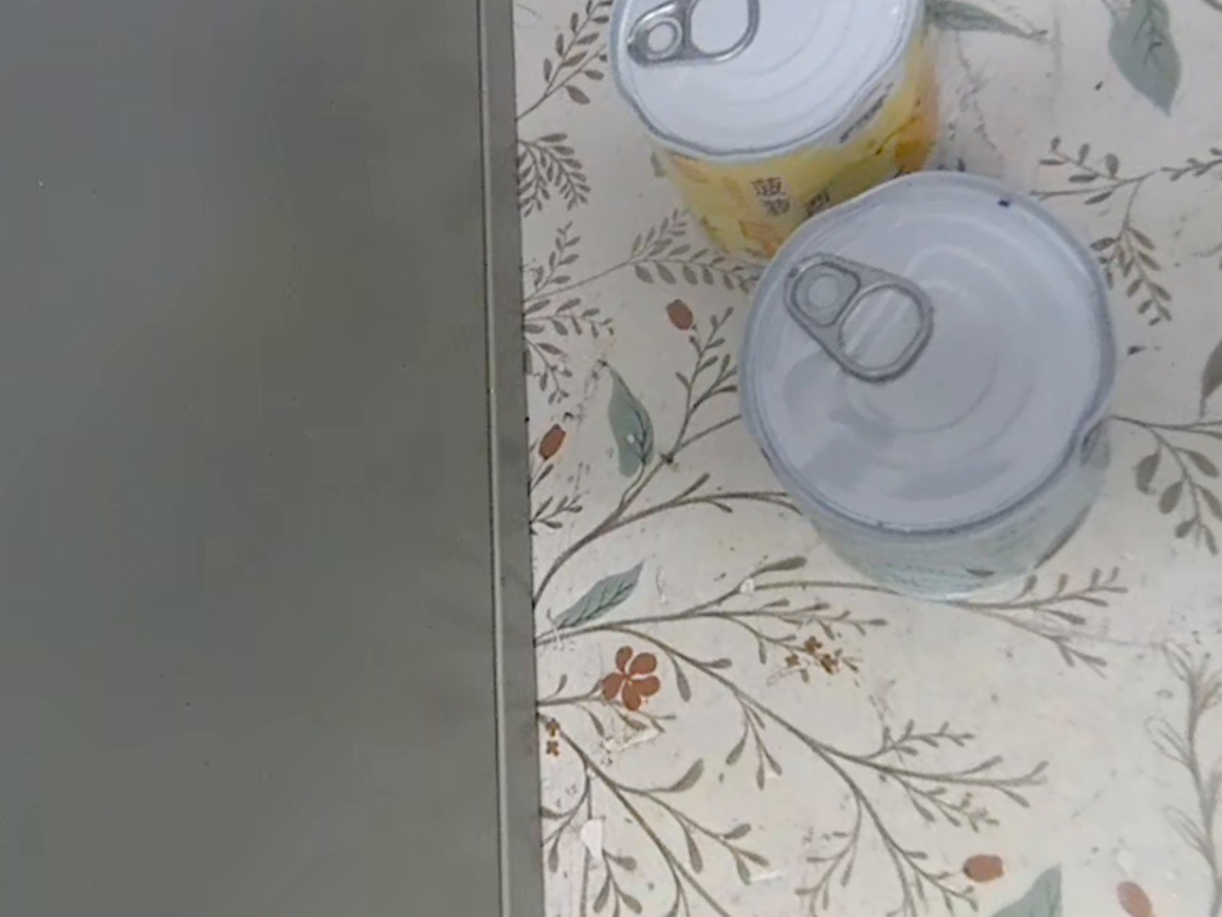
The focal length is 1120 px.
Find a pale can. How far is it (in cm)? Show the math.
Location: (932, 369)
Endpoints: (800, 507), (1084, 244)
Apparent size = sqrt((1084 - 800)^2 + (507 - 244)^2) = 387 px
Real size: about 7.5 cm
Depth = focal length * real size / apparent size = 1120 * 7.5 / 387 = 21.7 cm
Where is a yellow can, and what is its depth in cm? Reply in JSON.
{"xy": [777, 24], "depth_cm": 26.5}
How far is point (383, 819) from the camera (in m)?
0.239
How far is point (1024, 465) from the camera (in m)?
0.218
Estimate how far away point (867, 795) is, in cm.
26.9
